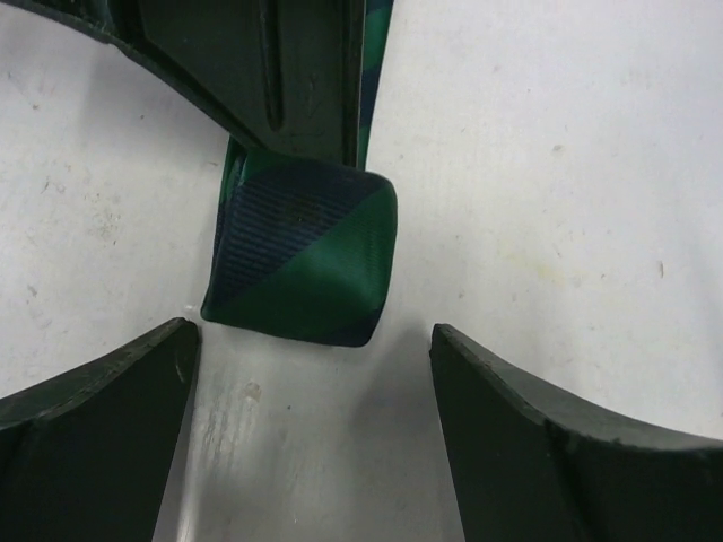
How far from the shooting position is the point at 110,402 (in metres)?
0.090

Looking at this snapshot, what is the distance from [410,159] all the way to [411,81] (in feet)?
0.118

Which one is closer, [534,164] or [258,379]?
[258,379]

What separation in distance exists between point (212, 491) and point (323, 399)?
0.041 m

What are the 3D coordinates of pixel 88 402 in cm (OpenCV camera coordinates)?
(-4.8, 2.3, 8.2)

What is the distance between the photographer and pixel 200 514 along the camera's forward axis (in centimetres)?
13.3

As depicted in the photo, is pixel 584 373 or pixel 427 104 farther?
pixel 427 104

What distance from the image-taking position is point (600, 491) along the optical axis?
57 mm

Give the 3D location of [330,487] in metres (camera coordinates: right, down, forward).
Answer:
(-0.009, 0.063, 0.141)

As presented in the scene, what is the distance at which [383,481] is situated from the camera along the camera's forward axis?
144 mm

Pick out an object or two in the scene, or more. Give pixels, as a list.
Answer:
- tie (303, 254)

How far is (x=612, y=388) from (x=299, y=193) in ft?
0.394

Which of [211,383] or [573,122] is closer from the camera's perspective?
[211,383]

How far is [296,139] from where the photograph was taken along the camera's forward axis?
0.464 feet

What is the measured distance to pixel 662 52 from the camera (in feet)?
0.721

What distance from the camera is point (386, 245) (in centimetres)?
13.2

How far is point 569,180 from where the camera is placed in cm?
19.0
